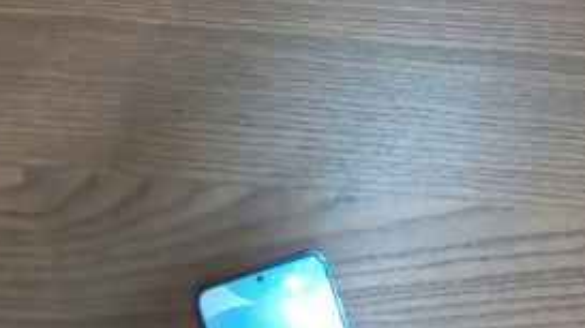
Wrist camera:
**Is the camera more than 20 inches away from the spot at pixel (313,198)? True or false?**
False

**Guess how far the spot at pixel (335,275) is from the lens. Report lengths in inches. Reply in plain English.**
That's 15.9 inches.

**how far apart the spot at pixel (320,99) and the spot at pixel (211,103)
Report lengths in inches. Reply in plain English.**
Around 2.5 inches, point to point.

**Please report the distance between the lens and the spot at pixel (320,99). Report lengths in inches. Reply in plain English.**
Its depth is about 16.1 inches.

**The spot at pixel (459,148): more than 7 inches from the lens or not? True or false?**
True

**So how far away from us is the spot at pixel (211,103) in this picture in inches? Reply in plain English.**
It's 15.9 inches away.

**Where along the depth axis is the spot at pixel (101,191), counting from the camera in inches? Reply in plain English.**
I'd say 15.7 inches.

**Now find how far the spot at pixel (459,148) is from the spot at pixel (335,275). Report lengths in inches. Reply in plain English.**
Looks like 4.1 inches.

